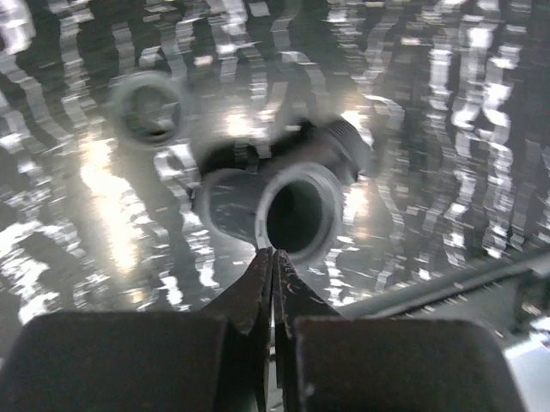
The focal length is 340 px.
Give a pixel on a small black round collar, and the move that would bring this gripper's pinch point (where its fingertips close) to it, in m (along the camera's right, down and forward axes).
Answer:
(149, 107), offset (-0.095, -0.097, 0.105)

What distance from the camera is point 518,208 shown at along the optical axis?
404mm

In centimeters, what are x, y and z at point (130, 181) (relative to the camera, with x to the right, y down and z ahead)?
(-11.6, -2.2, 26.6)

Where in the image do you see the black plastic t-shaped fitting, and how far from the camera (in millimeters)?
(241, 194), 233 millimeters

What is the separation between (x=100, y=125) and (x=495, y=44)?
371 millimetres

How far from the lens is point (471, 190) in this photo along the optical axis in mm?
374

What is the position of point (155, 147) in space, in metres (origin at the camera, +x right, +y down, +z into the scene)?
(-0.095, -0.049, 0.264)

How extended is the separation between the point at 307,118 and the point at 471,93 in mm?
180

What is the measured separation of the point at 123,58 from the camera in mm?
240

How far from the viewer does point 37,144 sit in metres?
0.24

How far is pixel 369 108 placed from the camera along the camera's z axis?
0.31 metres

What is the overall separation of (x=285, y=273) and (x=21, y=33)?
0.807 ft

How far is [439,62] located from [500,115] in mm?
102

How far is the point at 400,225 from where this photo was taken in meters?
0.36

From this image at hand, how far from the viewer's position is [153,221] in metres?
0.28

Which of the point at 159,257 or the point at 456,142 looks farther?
the point at 456,142

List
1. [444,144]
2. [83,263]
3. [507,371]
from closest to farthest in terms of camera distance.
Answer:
[507,371]
[83,263]
[444,144]

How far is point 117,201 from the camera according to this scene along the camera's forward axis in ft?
0.88

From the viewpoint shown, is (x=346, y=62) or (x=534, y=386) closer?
(x=346, y=62)
